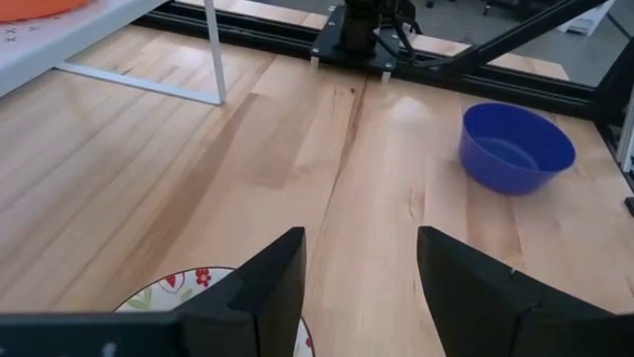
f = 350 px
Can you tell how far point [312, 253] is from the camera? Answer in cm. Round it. 30 cm.
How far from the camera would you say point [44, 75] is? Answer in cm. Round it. 45 cm.
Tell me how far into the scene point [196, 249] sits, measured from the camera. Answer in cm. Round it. 29 cm.
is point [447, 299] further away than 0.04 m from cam Yes.
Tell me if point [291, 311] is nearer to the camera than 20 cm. Yes.
